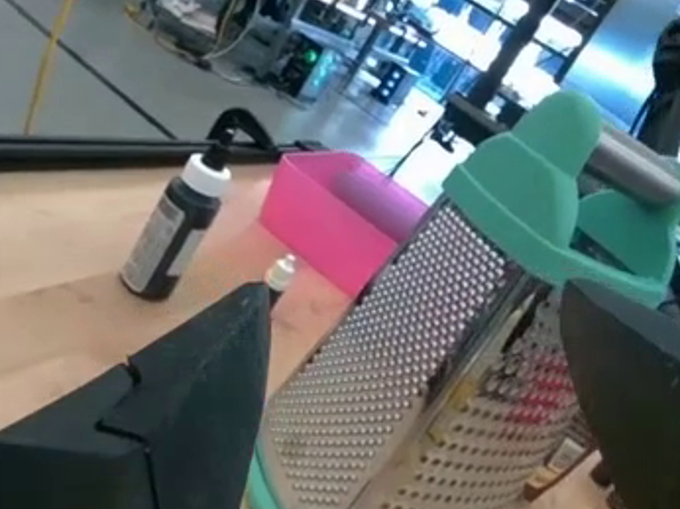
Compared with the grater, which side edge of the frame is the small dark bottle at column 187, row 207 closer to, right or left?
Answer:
left
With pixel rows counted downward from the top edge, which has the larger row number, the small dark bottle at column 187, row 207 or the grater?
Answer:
the grater
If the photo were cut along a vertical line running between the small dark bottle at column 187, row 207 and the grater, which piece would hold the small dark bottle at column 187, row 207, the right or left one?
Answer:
left
